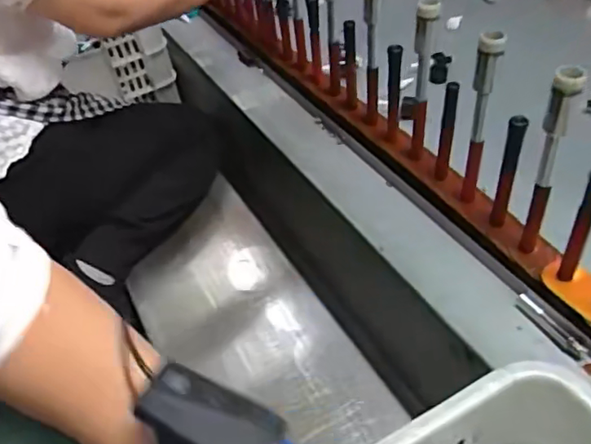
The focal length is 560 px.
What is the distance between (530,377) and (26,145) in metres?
0.702

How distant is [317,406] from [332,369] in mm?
58

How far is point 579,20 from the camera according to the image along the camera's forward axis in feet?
3.760

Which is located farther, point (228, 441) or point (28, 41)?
point (28, 41)

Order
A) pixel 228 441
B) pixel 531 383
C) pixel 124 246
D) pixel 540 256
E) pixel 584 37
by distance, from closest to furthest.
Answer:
1. pixel 228 441
2. pixel 531 383
3. pixel 540 256
4. pixel 124 246
5. pixel 584 37

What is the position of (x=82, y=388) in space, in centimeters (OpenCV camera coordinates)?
(-11.9, 9.3, 31.3)

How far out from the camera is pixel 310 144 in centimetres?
86.3

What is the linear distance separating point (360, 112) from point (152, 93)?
1.670 ft

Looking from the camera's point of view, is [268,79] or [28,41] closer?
[28,41]

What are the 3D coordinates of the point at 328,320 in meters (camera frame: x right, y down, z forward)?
(0.049, 0.149, 0.849)

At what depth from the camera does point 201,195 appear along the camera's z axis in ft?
3.369

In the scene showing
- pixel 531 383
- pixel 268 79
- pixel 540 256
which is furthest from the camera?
pixel 268 79

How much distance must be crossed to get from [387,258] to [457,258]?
0.081 m

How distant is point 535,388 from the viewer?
416 millimetres

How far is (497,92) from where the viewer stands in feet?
3.747

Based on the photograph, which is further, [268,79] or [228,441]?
[268,79]

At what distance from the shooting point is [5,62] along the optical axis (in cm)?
73.8

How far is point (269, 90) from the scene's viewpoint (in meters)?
0.982

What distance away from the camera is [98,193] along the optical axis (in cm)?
88.4

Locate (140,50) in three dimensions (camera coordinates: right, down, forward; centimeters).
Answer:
(-30.4, -33.7, 110.2)

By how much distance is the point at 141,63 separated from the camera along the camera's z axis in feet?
3.678

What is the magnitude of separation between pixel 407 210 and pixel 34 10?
1.800 feet

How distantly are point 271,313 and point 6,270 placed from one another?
55.4 cm
